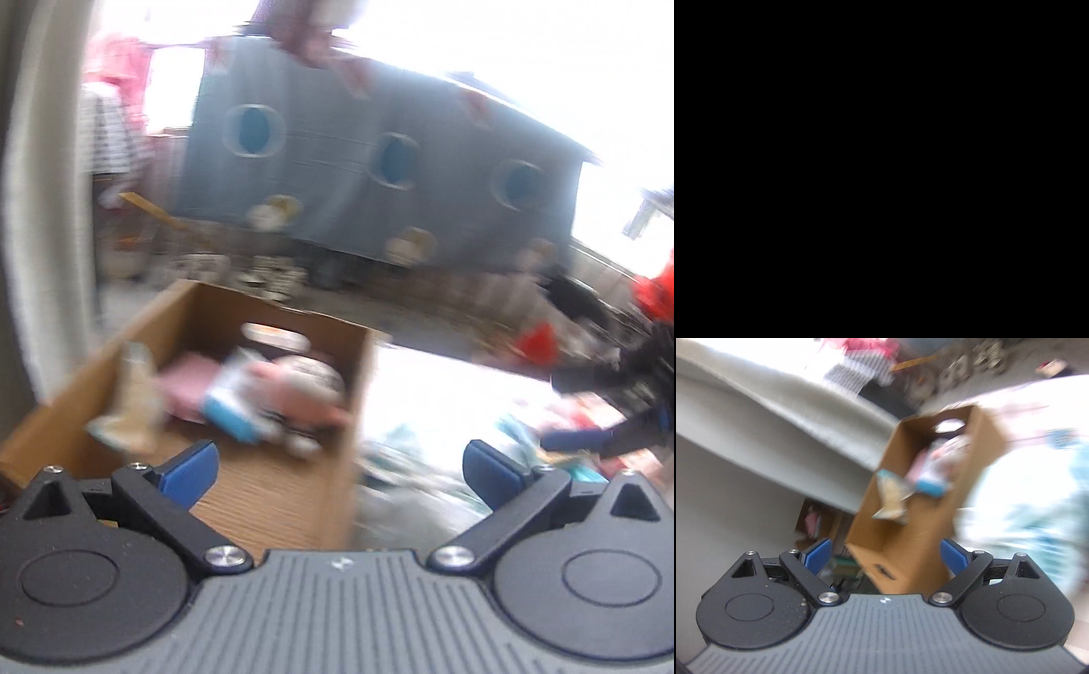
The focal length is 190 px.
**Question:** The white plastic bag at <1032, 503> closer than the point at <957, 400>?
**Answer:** Yes

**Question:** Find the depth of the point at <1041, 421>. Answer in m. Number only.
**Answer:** 0.273

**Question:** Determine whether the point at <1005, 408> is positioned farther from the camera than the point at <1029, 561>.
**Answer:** Yes

